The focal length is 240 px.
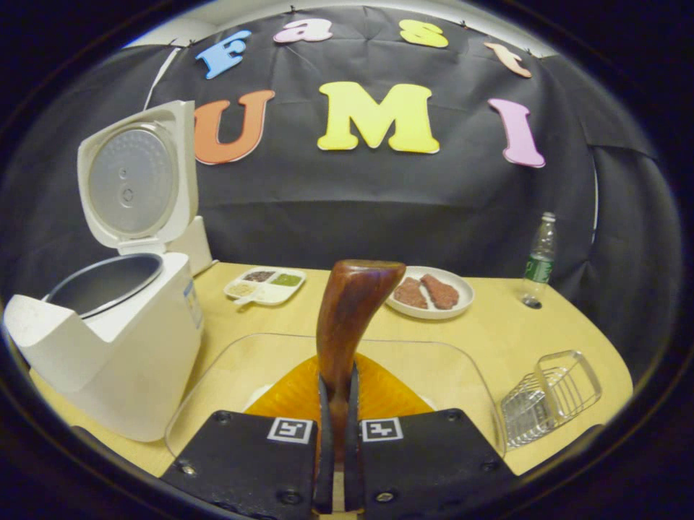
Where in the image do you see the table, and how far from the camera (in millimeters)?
(493, 329), 328 millimeters

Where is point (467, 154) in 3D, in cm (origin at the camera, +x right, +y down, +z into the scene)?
(35.2, -34.4, 54.4)

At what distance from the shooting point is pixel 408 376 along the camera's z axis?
0.246 meters

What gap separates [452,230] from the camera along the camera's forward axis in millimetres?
618

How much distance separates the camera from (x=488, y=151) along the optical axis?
52.8cm

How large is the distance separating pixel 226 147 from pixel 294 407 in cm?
74.7

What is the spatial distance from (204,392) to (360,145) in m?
0.683

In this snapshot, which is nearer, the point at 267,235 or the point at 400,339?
the point at 400,339

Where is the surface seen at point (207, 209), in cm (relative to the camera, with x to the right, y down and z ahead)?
(-42.9, -17.9, 61.2)

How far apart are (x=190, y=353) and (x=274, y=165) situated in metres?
0.572

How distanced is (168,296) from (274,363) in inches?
6.46

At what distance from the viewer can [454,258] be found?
646mm

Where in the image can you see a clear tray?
(450,361)

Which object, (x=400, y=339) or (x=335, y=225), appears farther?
(x=335, y=225)

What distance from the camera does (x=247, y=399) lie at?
196 mm

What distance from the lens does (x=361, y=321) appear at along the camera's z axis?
8.9 cm

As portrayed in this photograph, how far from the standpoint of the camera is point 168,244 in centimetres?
24.6

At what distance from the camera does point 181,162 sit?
19.2 centimetres

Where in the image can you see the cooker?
(110, 339)

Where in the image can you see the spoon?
(348, 310)

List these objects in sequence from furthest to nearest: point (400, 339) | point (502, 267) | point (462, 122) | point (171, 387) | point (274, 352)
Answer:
point (502, 267) → point (462, 122) → point (400, 339) → point (274, 352) → point (171, 387)

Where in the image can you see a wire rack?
[551, 393]
